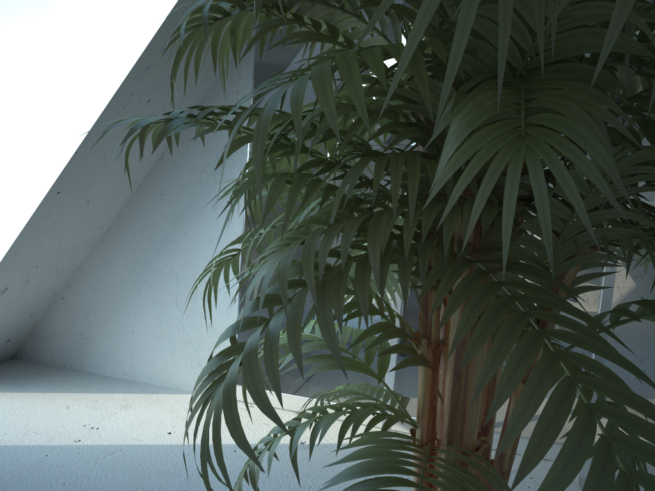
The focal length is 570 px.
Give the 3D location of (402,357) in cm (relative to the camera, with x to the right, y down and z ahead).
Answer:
(26, 38, 194)

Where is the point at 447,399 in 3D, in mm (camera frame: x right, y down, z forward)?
(141, 182, 667)

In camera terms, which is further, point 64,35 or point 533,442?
point 64,35

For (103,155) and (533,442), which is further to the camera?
(103,155)

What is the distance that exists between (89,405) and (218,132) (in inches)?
42.0

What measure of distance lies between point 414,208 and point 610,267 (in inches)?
51.0

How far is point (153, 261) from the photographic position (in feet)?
7.16

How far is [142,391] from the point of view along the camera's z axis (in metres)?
2.14

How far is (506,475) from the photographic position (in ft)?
2.23

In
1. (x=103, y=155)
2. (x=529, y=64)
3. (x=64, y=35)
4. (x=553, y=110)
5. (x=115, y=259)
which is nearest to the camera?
(x=529, y=64)

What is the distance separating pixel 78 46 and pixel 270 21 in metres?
1.25

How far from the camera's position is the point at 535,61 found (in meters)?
0.50

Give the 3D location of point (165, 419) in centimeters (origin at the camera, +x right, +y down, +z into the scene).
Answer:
(-55, 59, 192)

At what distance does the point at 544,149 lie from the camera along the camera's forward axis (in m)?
0.42

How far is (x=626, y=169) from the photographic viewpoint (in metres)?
0.51

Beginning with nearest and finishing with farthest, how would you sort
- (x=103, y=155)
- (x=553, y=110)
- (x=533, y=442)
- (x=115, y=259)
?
(x=533, y=442) → (x=553, y=110) → (x=103, y=155) → (x=115, y=259)

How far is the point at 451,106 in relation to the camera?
20.2 inches

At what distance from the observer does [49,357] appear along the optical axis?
2352 mm

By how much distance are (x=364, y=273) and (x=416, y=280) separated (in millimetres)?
169

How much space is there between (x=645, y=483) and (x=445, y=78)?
316 millimetres

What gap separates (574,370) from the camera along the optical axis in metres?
0.55

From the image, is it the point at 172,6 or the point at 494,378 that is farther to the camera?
the point at 172,6

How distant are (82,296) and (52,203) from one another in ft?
1.91
